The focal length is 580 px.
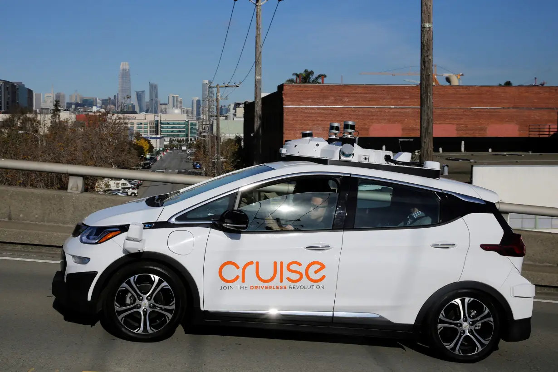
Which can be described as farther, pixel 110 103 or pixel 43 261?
pixel 110 103

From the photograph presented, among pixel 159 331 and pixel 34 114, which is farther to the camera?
pixel 34 114

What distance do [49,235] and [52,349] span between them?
12.3 ft

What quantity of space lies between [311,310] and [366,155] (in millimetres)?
1660

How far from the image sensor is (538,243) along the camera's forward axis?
28.1ft

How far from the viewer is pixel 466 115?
190 feet

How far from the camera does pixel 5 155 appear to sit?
1827 centimetres

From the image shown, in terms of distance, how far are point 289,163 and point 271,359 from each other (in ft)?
6.35

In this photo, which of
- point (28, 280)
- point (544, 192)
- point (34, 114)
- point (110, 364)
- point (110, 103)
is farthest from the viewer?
point (34, 114)

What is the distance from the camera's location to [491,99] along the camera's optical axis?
191 feet

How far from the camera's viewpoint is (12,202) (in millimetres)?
8867

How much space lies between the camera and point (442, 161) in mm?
30344

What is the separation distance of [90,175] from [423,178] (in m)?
5.38

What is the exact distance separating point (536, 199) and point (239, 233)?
20.2 meters

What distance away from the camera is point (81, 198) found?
350 inches

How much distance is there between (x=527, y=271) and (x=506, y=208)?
0.99m

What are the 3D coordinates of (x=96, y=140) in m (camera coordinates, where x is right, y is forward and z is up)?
(-6.97, 22.31, 1.74)

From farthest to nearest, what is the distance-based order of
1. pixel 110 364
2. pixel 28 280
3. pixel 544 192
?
1. pixel 544 192
2. pixel 28 280
3. pixel 110 364

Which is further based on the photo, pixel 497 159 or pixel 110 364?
pixel 497 159

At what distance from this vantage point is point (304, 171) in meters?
5.36

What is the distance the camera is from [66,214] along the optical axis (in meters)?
8.87

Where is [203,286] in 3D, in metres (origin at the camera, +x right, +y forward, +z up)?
(-0.66, 5.08, -0.87)

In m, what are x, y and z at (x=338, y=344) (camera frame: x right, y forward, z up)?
(0.56, 5.55, -1.51)
